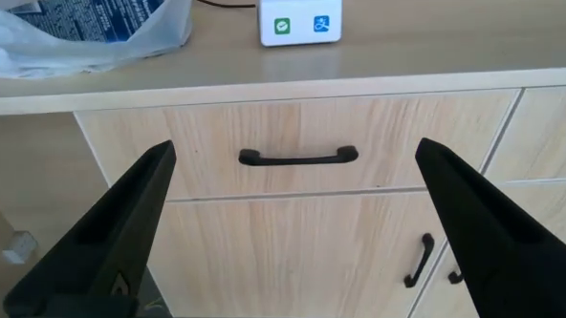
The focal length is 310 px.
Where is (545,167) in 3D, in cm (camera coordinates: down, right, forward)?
(1.0, 29.7, 35.8)

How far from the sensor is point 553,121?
310 millimetres

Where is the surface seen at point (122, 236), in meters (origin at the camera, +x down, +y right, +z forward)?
(0.019, -0.040, 0.076)

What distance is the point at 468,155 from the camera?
32.6 centimetres

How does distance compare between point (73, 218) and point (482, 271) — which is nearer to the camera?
point (482, 271)

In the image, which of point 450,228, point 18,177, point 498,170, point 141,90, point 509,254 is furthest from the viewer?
point 18,177

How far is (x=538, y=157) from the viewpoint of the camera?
1.126ft

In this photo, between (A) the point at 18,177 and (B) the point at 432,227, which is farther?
(A) the point at 18,177

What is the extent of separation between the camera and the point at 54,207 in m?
0.961

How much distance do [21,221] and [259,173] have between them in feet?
3.567

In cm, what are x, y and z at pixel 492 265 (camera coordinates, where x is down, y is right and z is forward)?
(2.7, 5.4, 8.1)

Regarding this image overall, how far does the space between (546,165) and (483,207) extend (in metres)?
0.362

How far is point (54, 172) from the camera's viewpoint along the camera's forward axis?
34.48 inches

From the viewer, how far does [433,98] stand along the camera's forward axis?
26.8 centimetres

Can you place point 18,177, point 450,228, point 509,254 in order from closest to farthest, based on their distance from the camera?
point 509,254
point 450,228
point 18,177

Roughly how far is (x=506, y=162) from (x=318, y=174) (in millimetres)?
209

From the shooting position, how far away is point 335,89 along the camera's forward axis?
0.269m

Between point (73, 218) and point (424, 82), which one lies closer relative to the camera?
point (424, 82)

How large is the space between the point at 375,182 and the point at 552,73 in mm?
179

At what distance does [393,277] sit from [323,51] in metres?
0.364

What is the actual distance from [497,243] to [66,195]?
111.4 cm

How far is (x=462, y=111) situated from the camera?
0.283m

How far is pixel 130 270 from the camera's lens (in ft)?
0.266
